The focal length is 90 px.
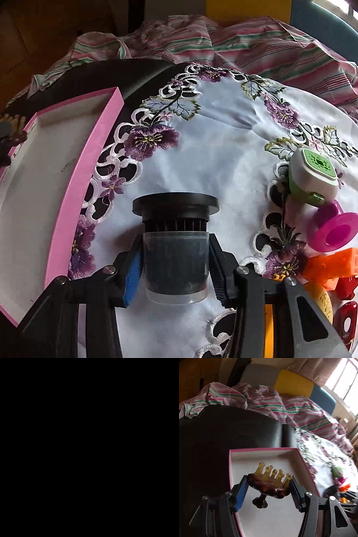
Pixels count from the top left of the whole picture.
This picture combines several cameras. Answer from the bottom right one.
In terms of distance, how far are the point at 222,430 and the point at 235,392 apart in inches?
12.99

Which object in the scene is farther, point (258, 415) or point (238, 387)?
point (238, 387)

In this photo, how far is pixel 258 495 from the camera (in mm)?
154

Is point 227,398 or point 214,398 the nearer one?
point 214,398

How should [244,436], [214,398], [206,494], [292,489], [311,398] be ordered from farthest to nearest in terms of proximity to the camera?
[311,398]
[214,398]
[244,436]
[206,494]
[292,489]

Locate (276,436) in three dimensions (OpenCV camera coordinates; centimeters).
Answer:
(2.8, -4.3, 31.3)

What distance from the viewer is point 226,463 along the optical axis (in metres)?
0.186

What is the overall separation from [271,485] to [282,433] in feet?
0.919

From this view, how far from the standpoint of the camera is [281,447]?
0.929 ft

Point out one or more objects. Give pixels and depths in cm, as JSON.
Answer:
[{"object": "brown scalp-massage brush", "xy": [269, 482], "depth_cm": 10.0}, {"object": "pink-rimmed box", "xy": [236, 468], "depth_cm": 17.8}, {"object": "striped pink-and-green fabric", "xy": [296, 406], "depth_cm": 58.1}]

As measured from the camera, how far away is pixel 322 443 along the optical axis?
1.322 feet

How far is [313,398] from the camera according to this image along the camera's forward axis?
2.318 ft

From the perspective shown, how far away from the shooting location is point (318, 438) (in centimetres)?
41.7

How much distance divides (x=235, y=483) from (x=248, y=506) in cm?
5.5

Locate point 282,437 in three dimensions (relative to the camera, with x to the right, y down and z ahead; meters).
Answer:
(0.055, -0.041, 0.328)

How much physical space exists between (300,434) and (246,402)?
0.329 meters

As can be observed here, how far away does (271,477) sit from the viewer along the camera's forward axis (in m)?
0.104

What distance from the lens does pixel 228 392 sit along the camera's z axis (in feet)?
1.340
